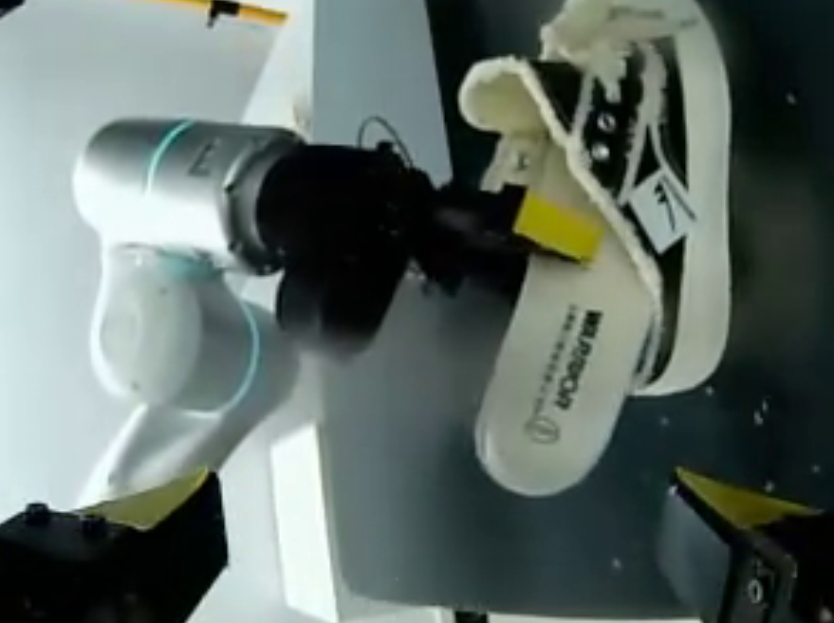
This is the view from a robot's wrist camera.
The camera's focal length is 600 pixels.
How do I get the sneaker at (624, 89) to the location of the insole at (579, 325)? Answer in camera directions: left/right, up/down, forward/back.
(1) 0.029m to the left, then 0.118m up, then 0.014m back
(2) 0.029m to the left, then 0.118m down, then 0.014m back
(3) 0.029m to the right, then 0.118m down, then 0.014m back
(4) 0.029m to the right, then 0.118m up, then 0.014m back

2

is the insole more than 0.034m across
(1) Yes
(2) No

1

